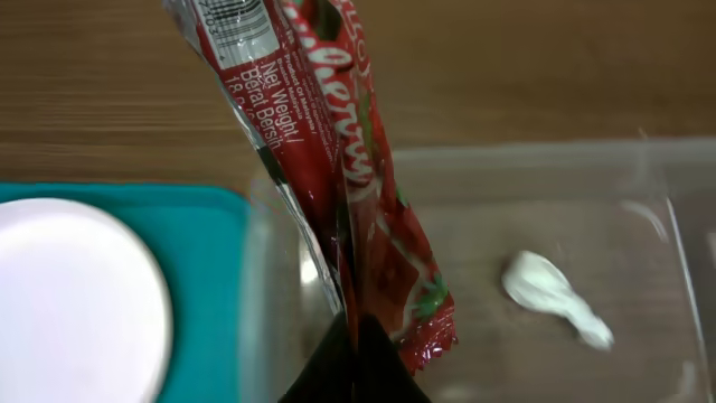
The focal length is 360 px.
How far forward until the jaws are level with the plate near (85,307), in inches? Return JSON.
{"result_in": 4.9}
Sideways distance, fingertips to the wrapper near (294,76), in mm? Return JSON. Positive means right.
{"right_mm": -12}
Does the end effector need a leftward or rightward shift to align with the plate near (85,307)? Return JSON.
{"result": "left"}
